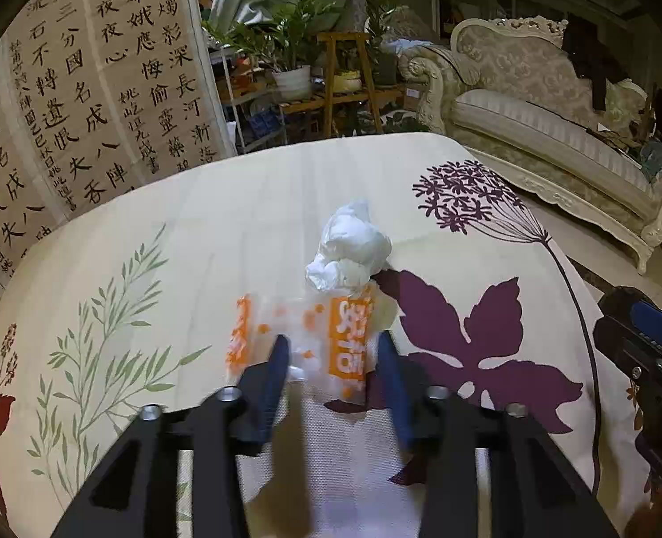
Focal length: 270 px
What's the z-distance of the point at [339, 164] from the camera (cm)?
Somewhere near 25.0cm.

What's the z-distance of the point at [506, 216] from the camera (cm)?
Somewhere near 18.1cm.

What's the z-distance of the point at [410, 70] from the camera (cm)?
Somewhere near 112.0cm.

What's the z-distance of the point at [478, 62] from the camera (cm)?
Somewhere near 123.6cm.

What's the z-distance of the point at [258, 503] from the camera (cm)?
Somewhere near 8.1cm.

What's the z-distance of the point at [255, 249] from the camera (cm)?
Somewhere near 18.3cm.

